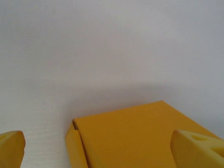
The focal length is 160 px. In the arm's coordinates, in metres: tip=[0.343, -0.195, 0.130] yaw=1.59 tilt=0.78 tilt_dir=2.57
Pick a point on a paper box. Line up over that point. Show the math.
Paper box: pixel (125, 141)
Spot straight below the gripper: (49, 122)
Gap right in the image: about 0.060 m
Gap up in the image: about -0.015 m
Image right, in the arm's axes = (cos(yaw), sin(yaw)) = (cos(1.59), sin(1.59)) = (-0.019, 1.000)
Image up, in the arm's axes = (-sin(yaw), cos(yaw)) = (-1.000, -0.019)
Move = gap right * image right + gap up * image up = 0.060 * (-0.019, 1.000) + (-0.015) * (-1.000, -0.019) = (0.014, 0.060) m
New position = tip + move = (0.343, -0.195) + (0.014, 0.060) = (0.357, -0.135) m
Distance to move = sqrt(0.014^2 + 0.060^2) = 0.062 m
Already lined up (within 0.02 m)? 0.062 >= 0.02, so no
